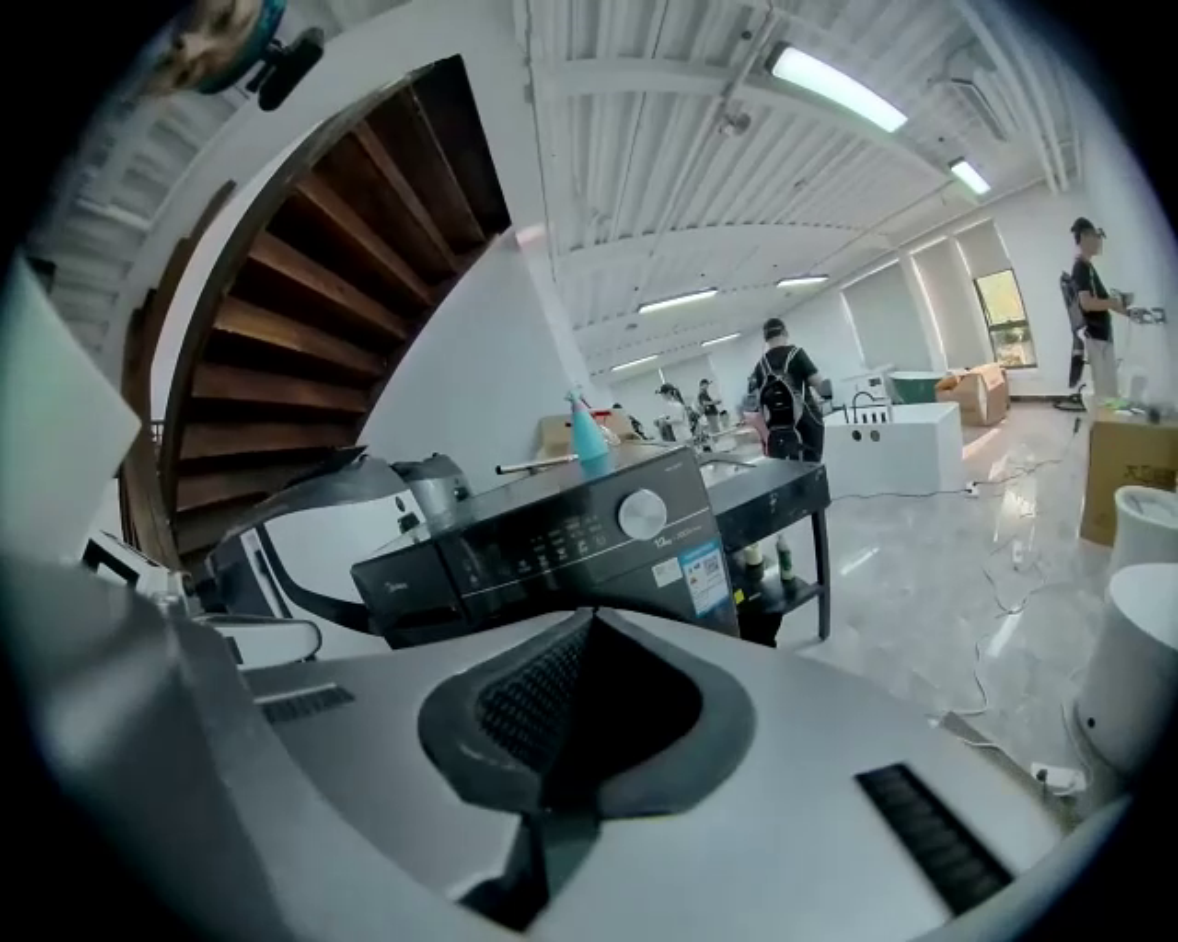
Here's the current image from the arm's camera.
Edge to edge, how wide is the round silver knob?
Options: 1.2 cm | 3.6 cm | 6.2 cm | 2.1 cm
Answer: 6.2 cm
